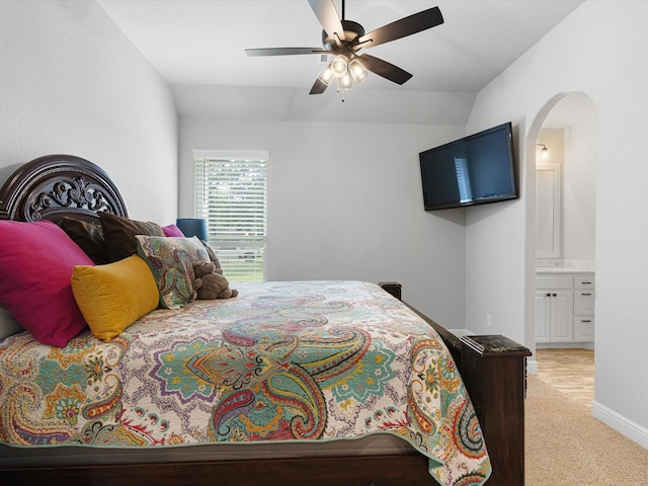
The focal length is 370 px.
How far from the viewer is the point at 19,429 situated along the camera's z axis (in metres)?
1.31

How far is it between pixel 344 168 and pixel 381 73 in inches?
77.2

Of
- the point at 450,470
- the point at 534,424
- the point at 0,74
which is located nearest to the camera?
the point at 450,470

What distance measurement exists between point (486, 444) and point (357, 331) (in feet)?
2.03

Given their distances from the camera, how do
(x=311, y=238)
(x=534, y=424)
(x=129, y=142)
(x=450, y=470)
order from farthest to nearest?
(x=311, y=238) → (x=129, y=142) → (x=534, y=424) → (x=450, y=470)

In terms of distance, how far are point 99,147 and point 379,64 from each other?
2.00m

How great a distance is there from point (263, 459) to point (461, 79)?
12.9 ft

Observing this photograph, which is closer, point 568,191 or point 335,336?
point 335,336

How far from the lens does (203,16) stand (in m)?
2.75

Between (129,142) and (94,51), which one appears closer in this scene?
(94,51)

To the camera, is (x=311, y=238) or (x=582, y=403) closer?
(x=582, y=403)

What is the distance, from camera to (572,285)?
4.05m

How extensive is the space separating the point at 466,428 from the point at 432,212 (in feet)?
11.3

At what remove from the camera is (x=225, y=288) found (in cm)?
228

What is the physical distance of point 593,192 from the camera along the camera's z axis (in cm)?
439

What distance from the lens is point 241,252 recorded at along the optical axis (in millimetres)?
4441

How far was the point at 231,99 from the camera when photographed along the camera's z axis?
4133mm

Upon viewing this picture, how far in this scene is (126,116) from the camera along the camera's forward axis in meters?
2.98

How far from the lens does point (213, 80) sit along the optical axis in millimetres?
3912

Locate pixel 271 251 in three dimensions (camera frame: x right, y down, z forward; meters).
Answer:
(-0.62, 0.10, 4.40)

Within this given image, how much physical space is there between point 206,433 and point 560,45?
3532mm

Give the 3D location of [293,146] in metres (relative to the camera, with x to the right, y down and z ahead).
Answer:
(-0.37, -1.15, 4.38)

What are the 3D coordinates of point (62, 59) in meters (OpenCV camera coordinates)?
(-1.56, -1.09, 2.19)
